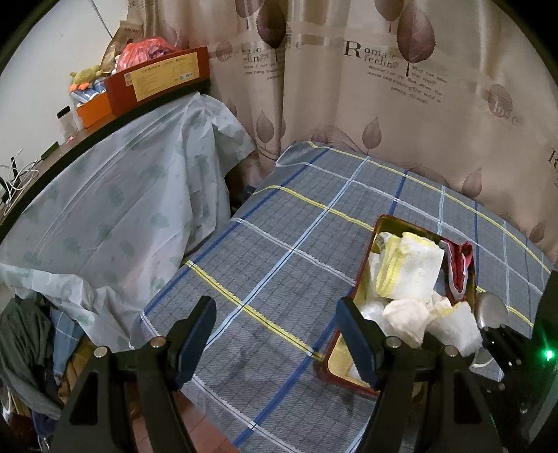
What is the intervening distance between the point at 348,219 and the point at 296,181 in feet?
0.454

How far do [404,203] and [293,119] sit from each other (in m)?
0.325

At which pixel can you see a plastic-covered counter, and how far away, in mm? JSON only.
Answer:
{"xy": [105, 195], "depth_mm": 457}

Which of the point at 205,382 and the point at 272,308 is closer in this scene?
the point at 205,382

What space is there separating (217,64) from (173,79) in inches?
6.20

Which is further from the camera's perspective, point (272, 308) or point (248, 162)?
point (248, 162)

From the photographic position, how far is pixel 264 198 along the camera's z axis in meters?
0.392

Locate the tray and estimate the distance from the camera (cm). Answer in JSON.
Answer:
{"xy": [380, 227], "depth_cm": 28.5}

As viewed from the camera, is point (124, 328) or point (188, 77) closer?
point (188, 77)

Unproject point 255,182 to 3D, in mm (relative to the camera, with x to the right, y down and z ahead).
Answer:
(-80, -233, 834)

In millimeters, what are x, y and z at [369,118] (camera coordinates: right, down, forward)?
(227, -294, 421)

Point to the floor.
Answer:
(195, 428)

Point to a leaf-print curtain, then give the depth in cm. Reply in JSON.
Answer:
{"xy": [401, 105], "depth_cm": 33.8}

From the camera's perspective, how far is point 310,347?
0.727 ft

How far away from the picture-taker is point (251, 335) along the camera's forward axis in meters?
0.233

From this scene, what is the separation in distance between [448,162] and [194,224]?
0.830m

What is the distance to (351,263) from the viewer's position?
29.3 cm

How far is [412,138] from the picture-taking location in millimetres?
381

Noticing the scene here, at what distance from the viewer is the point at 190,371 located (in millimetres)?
70

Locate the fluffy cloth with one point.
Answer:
(453,328)

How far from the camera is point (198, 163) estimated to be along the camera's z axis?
666mm

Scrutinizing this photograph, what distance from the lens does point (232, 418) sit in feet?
0.538
